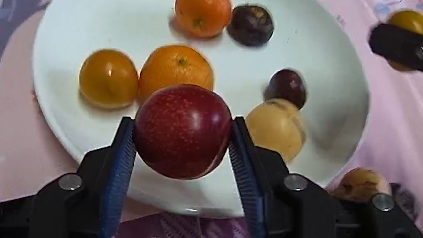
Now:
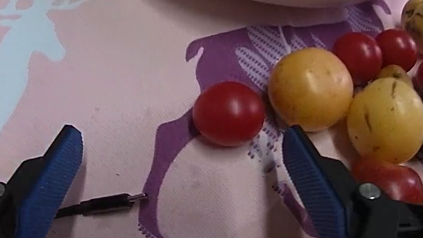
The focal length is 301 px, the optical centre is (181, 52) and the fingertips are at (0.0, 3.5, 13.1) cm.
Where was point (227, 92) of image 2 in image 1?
out of view
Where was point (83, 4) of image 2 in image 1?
[0, 164]
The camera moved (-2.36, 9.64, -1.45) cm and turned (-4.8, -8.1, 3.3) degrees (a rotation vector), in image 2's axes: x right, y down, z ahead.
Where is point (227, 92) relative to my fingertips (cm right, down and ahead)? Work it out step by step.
Match in image 1: out of view, so can't triangulate
Depth: about 12.9 cm
Right of the camera = (x - centre x) * depth / focal length = (227 - 181) * 12.9 / 301 = 2.0 cm
Down from the camera = (y - centre y) * depth / focal length = (92 - 52) * 12.9 / 301 = 1.7 cm
Offset = (right, down, depth) - fingertips = (2.0, 1.7, 12.9) - (0.0, 3.5, 13.1) = (2.0, -1.8, -0.2) cm
Between the fingers? maybe
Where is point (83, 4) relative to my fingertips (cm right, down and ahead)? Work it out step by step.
Match in image 1: (0, 164)
Lens distortion: too large to triangulate
Depth: about 19.4 cm
Right of the camera: about -6.6 cm
Down from the camera: about -3.2 cm
Offset = (right, down, depth) - fingertips = (-6.6, -3.2, 19.4) - (0.0, 3.5, 13.1) = (-6.6, -6.7, 6.3) cm
Between the fingers? no
